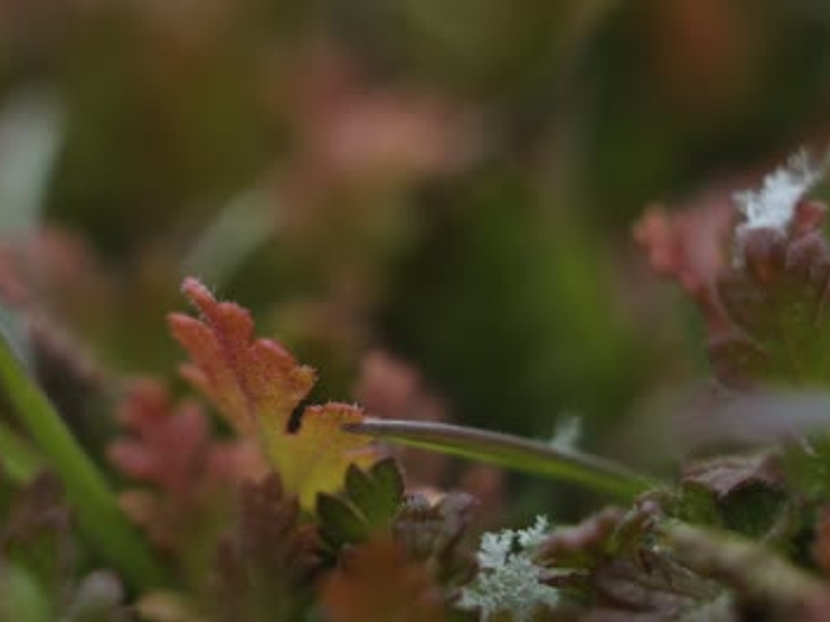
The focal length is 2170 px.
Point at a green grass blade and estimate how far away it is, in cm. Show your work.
Position in the image: (511, 455)
Edges: (348, 426), (656, 486)
Span in pixels = √((656 − 348)² + (486 − 426)²) = 314 px
Physical span ≈ 1.1 cm
Distance from the camera = focal length × physical span ÷ span in pixels = 2170 × 1.1 ÷ 314 = 7.6 cm
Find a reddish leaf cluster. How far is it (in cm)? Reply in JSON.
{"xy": [268, 398], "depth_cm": 7.6}
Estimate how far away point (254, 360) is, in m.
0.075
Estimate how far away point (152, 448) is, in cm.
8.6
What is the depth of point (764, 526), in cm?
7.4
